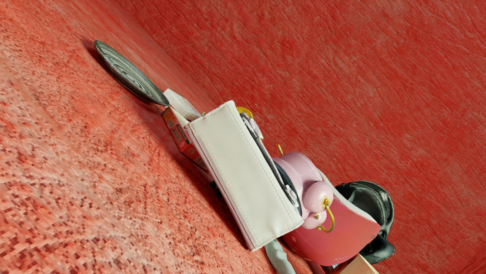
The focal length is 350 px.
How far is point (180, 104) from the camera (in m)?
0.956
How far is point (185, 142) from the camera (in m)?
0.659
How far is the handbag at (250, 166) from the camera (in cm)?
53.3
